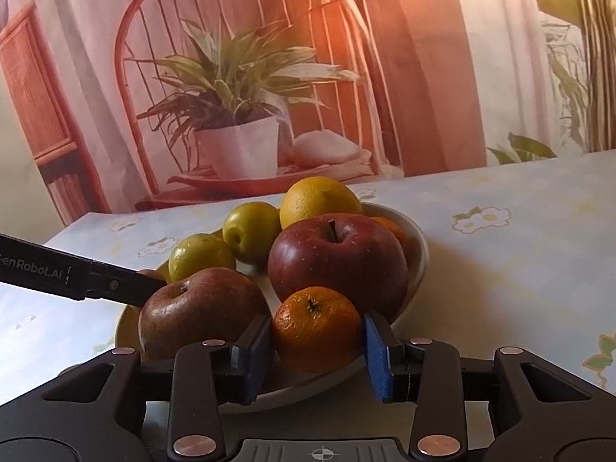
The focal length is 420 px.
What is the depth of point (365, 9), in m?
0.427
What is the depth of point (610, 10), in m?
0.338
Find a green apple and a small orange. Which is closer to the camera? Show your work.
Green apple: at (252, 226), depth: about 28.3 cm
Small orange: at (316, 326), depth: about 12.6 cm
Depths: 12.6 < 28.3
Closer: small orange
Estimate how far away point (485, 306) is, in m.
0.204
